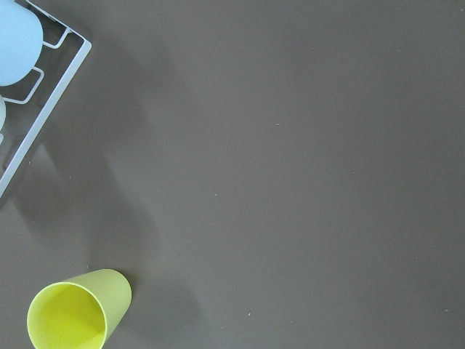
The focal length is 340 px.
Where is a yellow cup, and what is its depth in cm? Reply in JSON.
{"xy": [75, 314], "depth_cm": 34.9}
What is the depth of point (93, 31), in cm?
37.7
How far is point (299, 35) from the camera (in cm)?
35.5
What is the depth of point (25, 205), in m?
0.384
